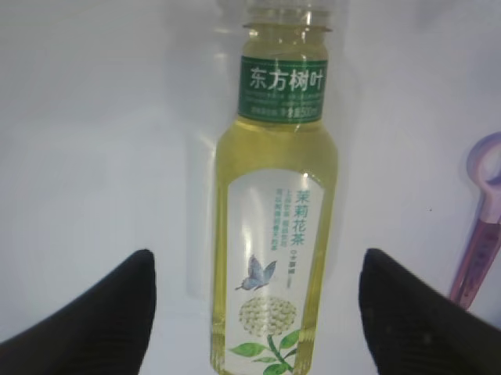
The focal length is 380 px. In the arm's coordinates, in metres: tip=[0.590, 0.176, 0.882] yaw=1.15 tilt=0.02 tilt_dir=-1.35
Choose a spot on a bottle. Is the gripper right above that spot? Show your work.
Bottle: pixel (277, 154)
Where the gripper would land: (258, 199)
Error right in the image ~ 0.008 m
Error up in the image ~ 0.020 m
Image right, in the arm's axes = (cos(yaw), sin(yaw)) = (cos(1.15), sin(1.15)) = (0.408, 0.913)
Image up, in the arm's axes = (-sin(yaw), cos(yaw)) = (-0.913, 0.408)
Move = error right * image right + error up * image up = 0.008 * (0.408, 0.913) + 0.020 * (-0.913, 0.408) = (-0.015, 0.015) m
Goal = tip + move = (0.590, 0.176) + (-0.015, 0.015) = (0.575, 0.191) m
Length of the move = sqrt((-0.015)**2 + 0.015**2) = 0.021 m
Lined up (within 0.02 m)? 0.021 >= 0.02, so no
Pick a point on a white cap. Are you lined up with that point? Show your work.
White cap: pixel (315, 15)
Where the gripper would land: (258, 199)
Error right in the image ~ 0.029 m
Error up in the image ~ 0.077 m
Image right, in the arm's axes = (cos(yaw), sin(yaw)) = (cos(1.15), sin(1.15)) = (0.408, 0.913)
Image up, in the arm's axes = (-sin(yaw), cos(yaw)) = (-0.913, 0.408)
Move = error right * image right + error up * image up = 0.029 * (0.408, 0.913) + 0.077 * (-0.913, 0.408) = (-0.058, 0.058) m
Goal = tip + move = (0.590, 0.176) + (-0.058, 0.058) = (0.532, 0.234) m
Length of the move = sqrt((-0.058)**2 + 0.058**2) = 0.082 m
Lined up (within 0.02 m)? 0.082 >= 0.02, so no
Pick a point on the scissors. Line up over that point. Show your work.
Scissors: pixel (482, 249)
Where the gripper would land: (258, 199)
Error right in the image ~ 0.144 m
Error up in the image ~ -0.063 m
Image right, in the arm's axes = (cos(yaw), sin(yaw)) = (cos(1.15), sin(1.15)) = (0.408, 0.913)
Image up, in the arm's axes = (-sin(yaw), cos(yaw)) = (-0.913, 0.408)
Move = error right * image right + error up * image up = 0.144 * (0.408, 0.913) + (-0.063) * (-0.913, 0.408) = (0.116, 0.106) m
Goal = tip + move = (0.590, 0.176) + (0.116, 0.106) = (0.706, 0.282) m
Length of the move = sqrt(0.116**2 + 0.106**2) = 0.157 m
Lined up before moving (within 0.02 m)? 0.157 >= 0.02, so no
